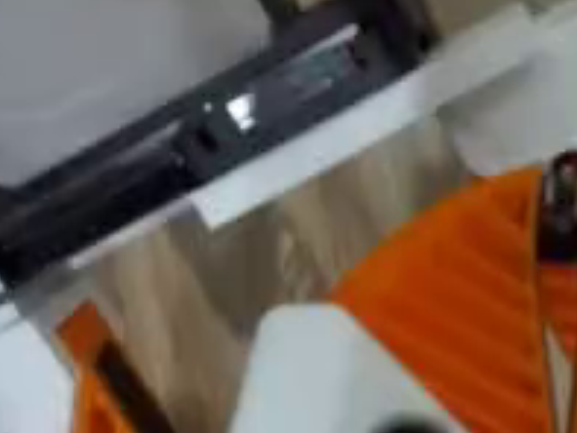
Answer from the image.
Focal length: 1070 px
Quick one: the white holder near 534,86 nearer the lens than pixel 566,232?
no
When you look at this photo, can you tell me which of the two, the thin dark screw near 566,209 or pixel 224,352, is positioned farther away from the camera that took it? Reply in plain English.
Of the pair the thin dark screw near 566,209 and pixel 224,352, the one farther out is pixel 224,352.
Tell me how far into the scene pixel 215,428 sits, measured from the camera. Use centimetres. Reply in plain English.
Measured from the camera, pixel 215,428 is 43.9 cm away.
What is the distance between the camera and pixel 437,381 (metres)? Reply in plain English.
Looking through the camera, pixel 437,381 is about 0.151 m away.
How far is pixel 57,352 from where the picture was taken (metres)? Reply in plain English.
The z-distance from the camera to pixel 57,352 is 0.238 m.
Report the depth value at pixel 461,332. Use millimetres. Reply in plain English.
Relative to the camera, pixel 461,332 sits at a depth of 160 mm.
